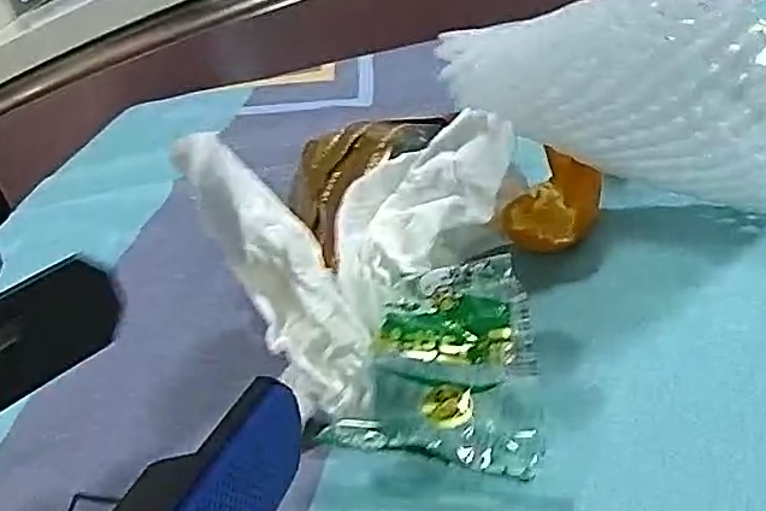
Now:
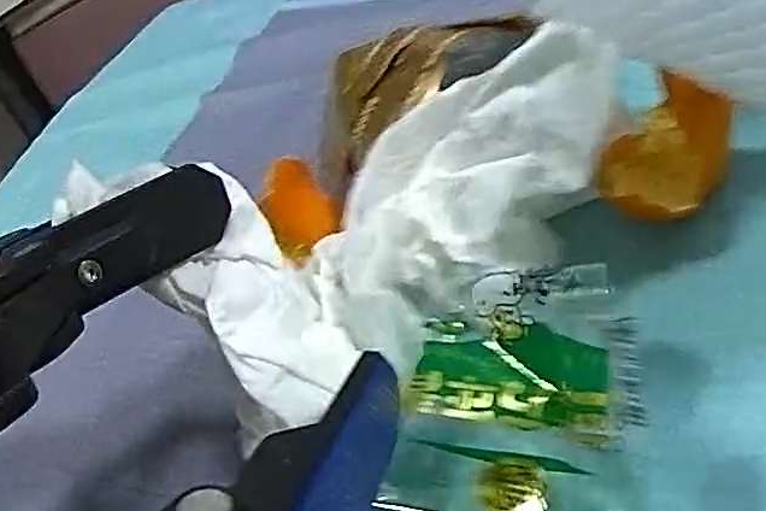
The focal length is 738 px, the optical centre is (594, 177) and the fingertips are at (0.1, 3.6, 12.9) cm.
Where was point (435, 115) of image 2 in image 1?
[388, 173]
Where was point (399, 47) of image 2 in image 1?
[355, 136]
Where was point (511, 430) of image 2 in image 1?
[447, 365]
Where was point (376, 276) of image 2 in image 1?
[350, 284]
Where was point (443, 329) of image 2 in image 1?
[399, 307]
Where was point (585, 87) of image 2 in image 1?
[492, 151]
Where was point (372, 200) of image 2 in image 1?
[347, 233]
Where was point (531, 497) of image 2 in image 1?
[459, 412]
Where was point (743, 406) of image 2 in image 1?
[607, 365]
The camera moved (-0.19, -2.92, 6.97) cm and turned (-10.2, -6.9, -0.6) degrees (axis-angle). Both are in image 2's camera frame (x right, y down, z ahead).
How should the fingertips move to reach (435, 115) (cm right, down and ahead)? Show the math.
In image 1: (388, 173)
Lens distortion: small
With the camera's turn undone = (388, 173) rotated by (10.2, 6.9, 0.6) degrees = (479, 40)
Disparity in y = 40 - 115 = -75 px
Pixels from centre = 40 - 177 = -137 px
Depth = (focal length * move down - pixels from centre * move ahead) / disparity = (738 * (-2.92) - (-137) * 6.97) / (-75) = (-2154.96 - (-954.89)) / (-75) = -1200.07 / (-75) = 16.0 cm
Right of the camera = (x - centre x) * depth / focal length = (435 - 594) * 16.0 / 738 = -3.4 cm
Down from the camera = (y - centre y) * depth / focal length = (115 - 177) * 16.0 / 738 = -1.3 cm
Offset = (right, down, depth) - fingertips = (-3.4, -1.3, 16.0) - (0.1, 3.6, 12.9) = (-3.5, -4.9, 3.1) cm
Would the fingertips close on that exact spot? no
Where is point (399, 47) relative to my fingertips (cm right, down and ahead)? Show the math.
In image 1: (355, 136)
Lens distortion: too large to triangulate
Depth by eye ~ 21.5 cm
Right of the camera ~ -5.9 cm
Down from the camera ~ -3.9 cm
Offset = (right, down, depth) - fingertips = (-5.9, -3.9, 21.5) - (0.1, 3.6, 12.9) = (-6.0, -7.5, 8.6) cm
Would the fingertips close on that exact spot? no
